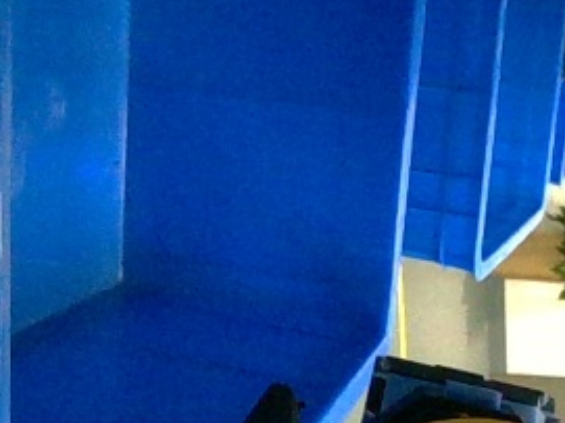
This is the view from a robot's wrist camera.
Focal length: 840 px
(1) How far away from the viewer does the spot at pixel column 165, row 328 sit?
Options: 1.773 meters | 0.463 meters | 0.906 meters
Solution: 0.463 meters
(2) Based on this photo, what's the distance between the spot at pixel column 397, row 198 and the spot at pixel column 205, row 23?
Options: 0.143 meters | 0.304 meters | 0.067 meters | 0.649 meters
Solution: 0.143 meters
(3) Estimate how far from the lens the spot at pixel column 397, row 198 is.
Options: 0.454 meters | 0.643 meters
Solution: 0.454 meters
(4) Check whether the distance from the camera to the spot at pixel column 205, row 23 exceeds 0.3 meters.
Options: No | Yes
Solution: Yes
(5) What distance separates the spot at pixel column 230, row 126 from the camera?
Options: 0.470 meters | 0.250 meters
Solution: 0.470 meters
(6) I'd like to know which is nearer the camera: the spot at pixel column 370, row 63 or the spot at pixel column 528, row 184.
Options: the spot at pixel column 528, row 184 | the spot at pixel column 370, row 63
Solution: the spot at pixel column 370, row 63
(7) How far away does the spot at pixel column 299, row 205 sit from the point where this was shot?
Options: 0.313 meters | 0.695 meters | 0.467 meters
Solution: 0.467 meters
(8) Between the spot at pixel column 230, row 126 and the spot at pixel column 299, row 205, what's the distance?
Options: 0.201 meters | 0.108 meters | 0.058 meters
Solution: 0.058 meters
